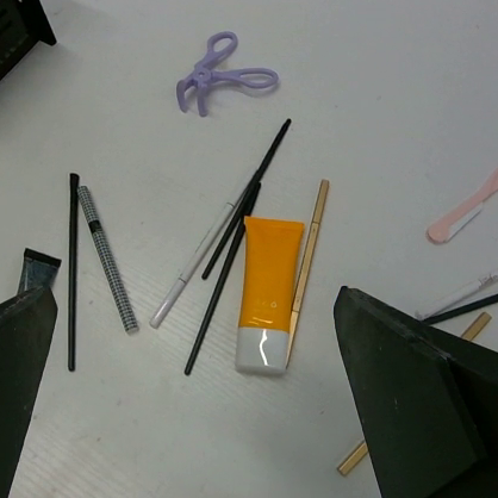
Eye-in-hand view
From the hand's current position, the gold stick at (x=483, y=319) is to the right.
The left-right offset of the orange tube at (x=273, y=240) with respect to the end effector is 6.0 centimeters right.
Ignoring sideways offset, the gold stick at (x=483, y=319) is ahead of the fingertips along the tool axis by 8.6 centimeters.
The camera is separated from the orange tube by 35.3 centimeters.
